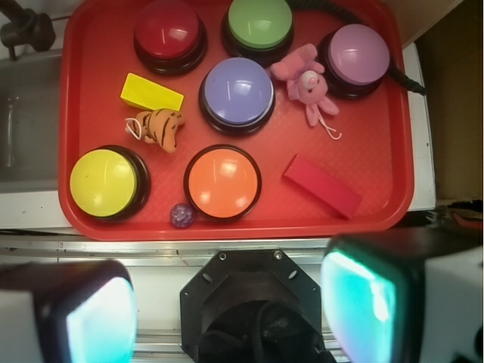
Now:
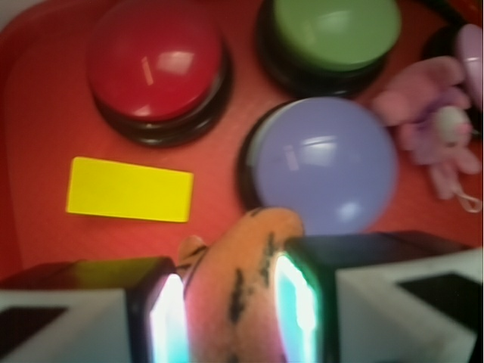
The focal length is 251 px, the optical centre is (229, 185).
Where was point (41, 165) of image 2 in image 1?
[101, 77]
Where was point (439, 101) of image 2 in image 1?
[304, 68]
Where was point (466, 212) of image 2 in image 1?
[331, 139]
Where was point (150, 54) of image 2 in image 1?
[165, 28]
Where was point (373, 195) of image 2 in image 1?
[256, 104]
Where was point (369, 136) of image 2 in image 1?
[259, 77]
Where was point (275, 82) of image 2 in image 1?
[229, 52]
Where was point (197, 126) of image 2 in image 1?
[183, 67]
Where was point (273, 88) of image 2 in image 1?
[227, 55]
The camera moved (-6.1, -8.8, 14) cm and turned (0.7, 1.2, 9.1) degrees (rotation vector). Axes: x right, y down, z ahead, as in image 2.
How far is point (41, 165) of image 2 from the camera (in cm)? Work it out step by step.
In image 1: (101, 77)
Lens distortion: too large to triangulate
Estimated depth ≈ 15.2 cm
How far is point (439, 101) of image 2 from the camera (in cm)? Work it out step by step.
In image 1: (304, 68)
Lens distortion: too large to triangulate
Estimated depth ≈ 12.8 cm
